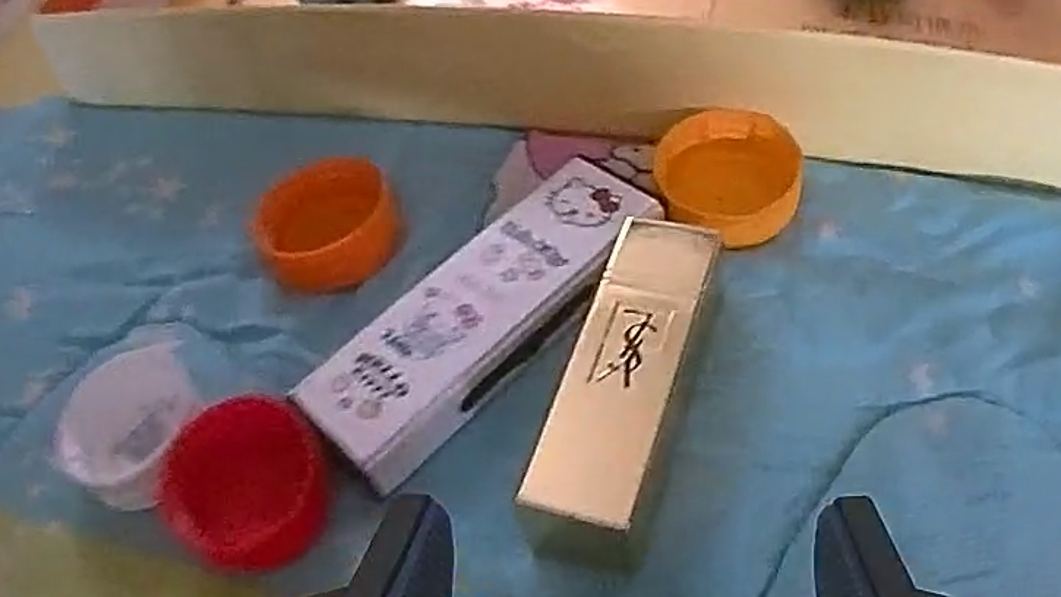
distance between the red cap at column 245, row 482 and the white carton at column 474, row 328: 5.0 cm
the gold box grip opening: 1.9 cm
the red cap distance from lens: 14.7 cm
larger camera distance the gold box or the shallow tray: the shallow tray
